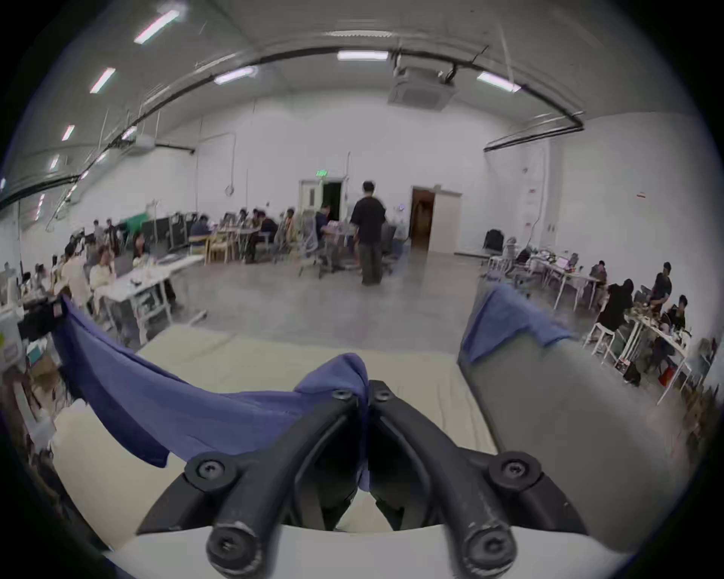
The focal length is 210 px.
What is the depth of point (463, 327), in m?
2.498
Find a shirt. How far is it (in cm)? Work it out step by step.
Pixel: (368, 216)
Edges: (352, 215), (382, 223)
Apparent size = √((382 - 352)² + (223 - 215)²) = 31 px
Actual size ≈ 49.8 cm
Depth = focal length × actual size / apparent size = 210 × 49.8 / 31 = 337.4 cm
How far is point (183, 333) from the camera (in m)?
1.119
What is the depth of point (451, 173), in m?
5.841
